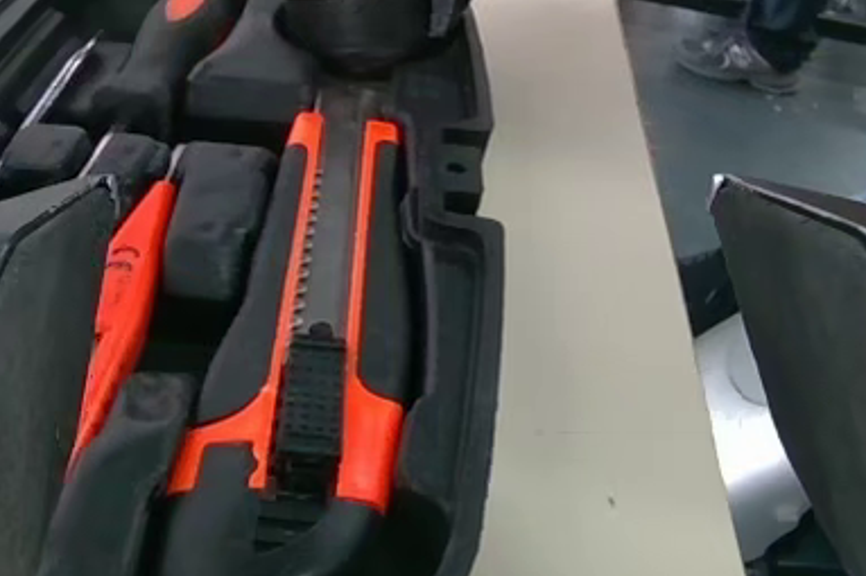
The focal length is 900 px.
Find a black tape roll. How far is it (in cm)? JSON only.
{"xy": [378, 25], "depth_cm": 26.3}
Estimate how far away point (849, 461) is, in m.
0.075
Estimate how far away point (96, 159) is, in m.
0.219
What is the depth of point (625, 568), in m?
0.158
